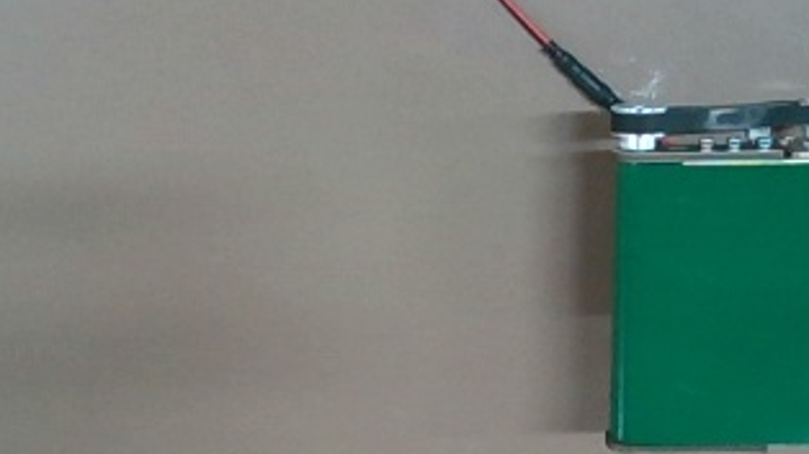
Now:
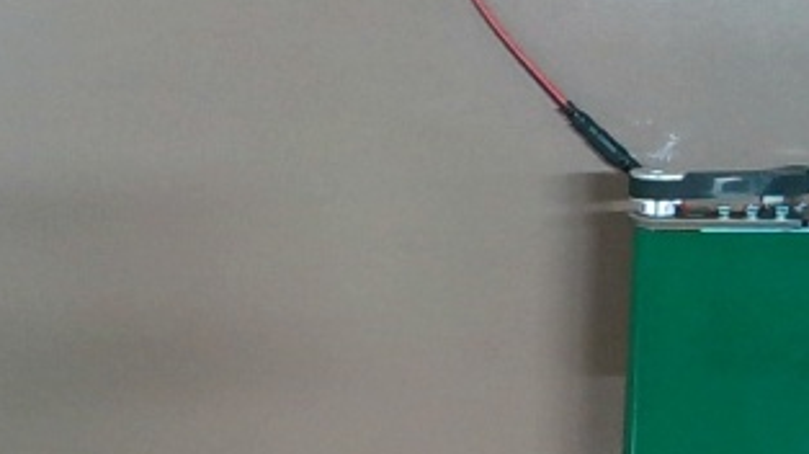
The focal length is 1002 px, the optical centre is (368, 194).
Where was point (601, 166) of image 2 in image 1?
[585, 105]
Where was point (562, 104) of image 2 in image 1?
[545, 43]
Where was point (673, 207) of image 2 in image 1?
[654, 140]
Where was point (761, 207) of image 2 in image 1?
[744, 140]
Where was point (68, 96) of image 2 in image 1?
[52, 49]
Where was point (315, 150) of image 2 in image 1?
[299, 97]
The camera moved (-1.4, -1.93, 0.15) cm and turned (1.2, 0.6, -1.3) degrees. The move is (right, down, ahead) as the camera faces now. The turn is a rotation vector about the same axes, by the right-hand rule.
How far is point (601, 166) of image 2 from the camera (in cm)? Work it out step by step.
Match in image 1: (585, 105)
Lens distortion: small
With the camera's turn undone = (585, 105) rotated by (-1.2, -0.6, 1.3) degrees = (575, 131)
Shift in y = 131 - 166 = -35 px
Pixels from centre = 131 - 194 = -63 px
Depth = (focal length × move down - pixels from centre × move ahead) / shift = (1002 × (-1.93) - (-63) × 0.15) / (-35) = (-1933.86 - (-9.45)) / (-35) = -1924.41 / (-35) = 55.0 cm
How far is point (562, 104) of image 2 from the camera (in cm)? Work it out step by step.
Match in image 1: (545, 43)
Lens distortion: small
With the camera's turn undone = (545, 43) rotated by (-1.2, -0.6, 1.3) degrees = (537, 69)
Shift in y = 69 - 104 = -35 px
Pixels from centre = 69 - 194 = -125 px
Depth = (focal length × move down - pixels from centre × move ahead) / shift = (1002 × (-1.93) - (-125) × 0.15) / (-35) = (-1933.86 - (-18.75)) / (-35) = -1915.11 / (-35) = 54.7 cm
